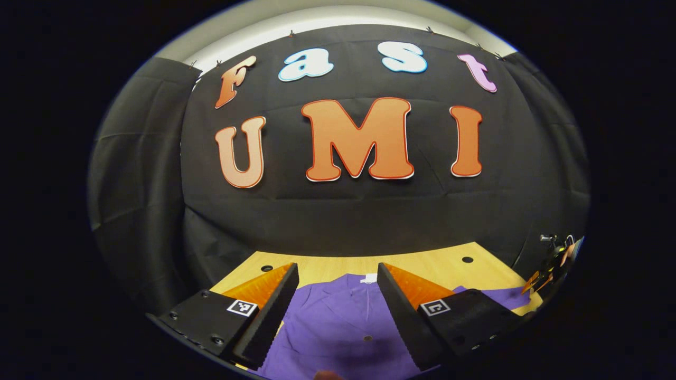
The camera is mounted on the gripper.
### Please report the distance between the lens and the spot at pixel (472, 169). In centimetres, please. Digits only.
49.8

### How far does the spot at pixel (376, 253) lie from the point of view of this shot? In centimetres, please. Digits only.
70.0

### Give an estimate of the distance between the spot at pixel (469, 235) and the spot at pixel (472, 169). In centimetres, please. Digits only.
36.0

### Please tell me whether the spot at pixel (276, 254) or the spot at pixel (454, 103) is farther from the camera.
spot at pixel (276, 254)

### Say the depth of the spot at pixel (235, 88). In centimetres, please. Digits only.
57.3

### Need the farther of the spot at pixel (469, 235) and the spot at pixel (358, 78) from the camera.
spot at pixel (469, 235)

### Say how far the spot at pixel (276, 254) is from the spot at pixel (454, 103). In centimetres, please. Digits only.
113.7

